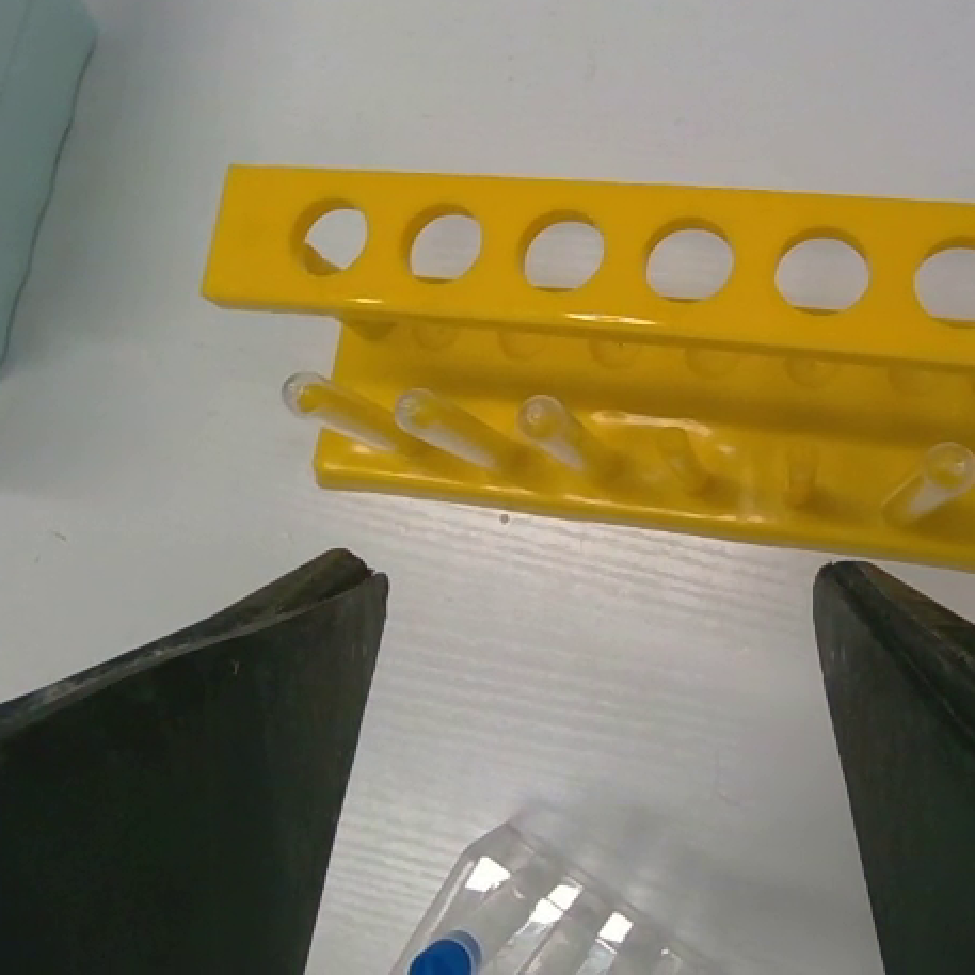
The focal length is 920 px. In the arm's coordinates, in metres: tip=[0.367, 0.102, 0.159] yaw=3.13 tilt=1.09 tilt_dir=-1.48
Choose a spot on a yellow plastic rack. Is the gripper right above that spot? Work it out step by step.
Yellow plastic rack: at (752, 419)
Where the gripper would land: (689, 611)
Gap right in the image ~ 0.021 m
Gap up in the image ~ 0.059 m
Image right, in the arm's axes = (cos(yaw), sin(yaw)) = (cos(3.13), sin(3.13)) = (-1.000, 0.012)
Image up, in the arm's axes = (-sin(yaw), cos(yaw)) = (-0.012, -1.000)
Move = gap right * image right + gap up * image up = 0.021 * (-1.000, 0.012) + 0.059 * (-0.012, -1.000) = (-0.022, -0.059) m
Target = tip + move = (0.367, 0.102) + (-0.022, -0.059) = (0.345, 0.043) m
Distance to move = sqrt((-0.022)**2 + (-0.059)**2) = 0.063 m
Lined up (within 0.02 m)? 0.063 >= 0.02, so no
